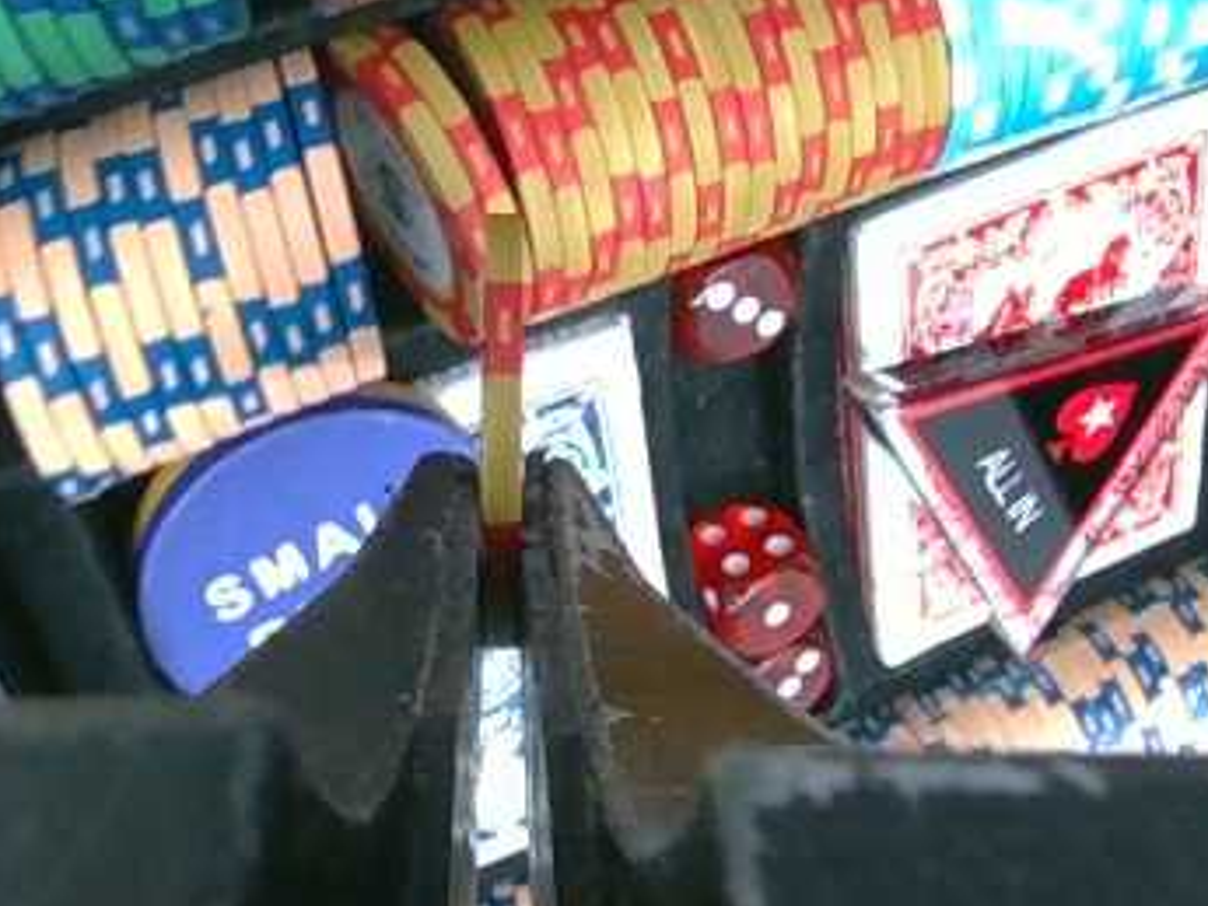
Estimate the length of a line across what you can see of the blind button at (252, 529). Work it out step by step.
Physical size: about 4.3 cm
Edges: (140, 629), (408, 393)
Size in the image = sqrt((408 - 140)^2 + (629 - 393)^2) = 357 px
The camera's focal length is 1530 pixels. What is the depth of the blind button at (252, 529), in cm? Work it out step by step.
Depth = focal length * physical size / size in the image = 1530 * 4.3 / 357 = 18.4 cm
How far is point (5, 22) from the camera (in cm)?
13.4
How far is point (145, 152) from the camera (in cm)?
15.7
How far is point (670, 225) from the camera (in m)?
0.171
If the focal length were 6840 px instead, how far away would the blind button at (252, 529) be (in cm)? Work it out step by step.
Depth = focal length * physical size / size in the image = 6840 * 4.3 / 357 = 82.4 cm
